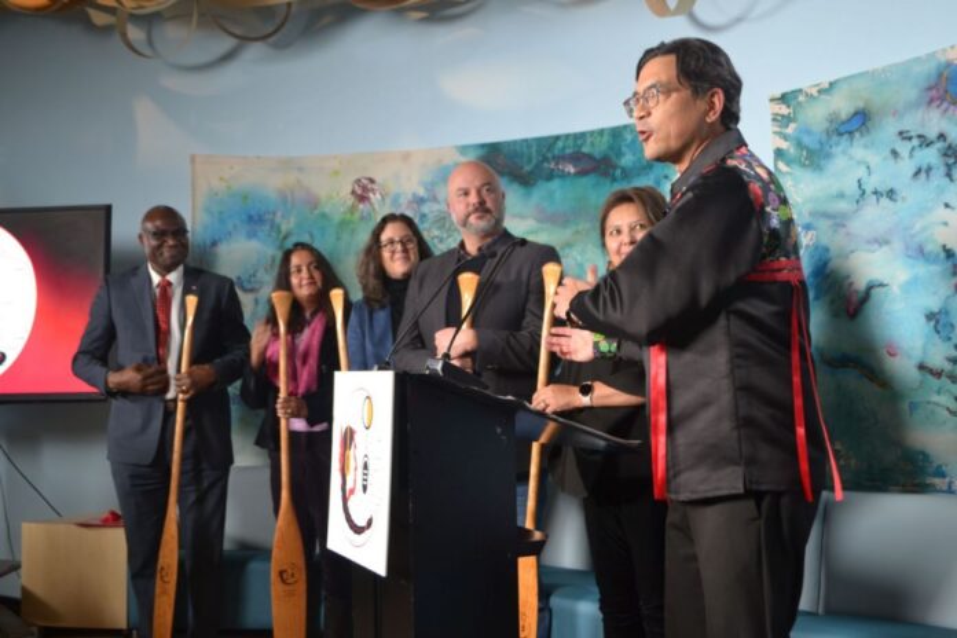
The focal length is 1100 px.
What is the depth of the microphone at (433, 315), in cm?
216.8
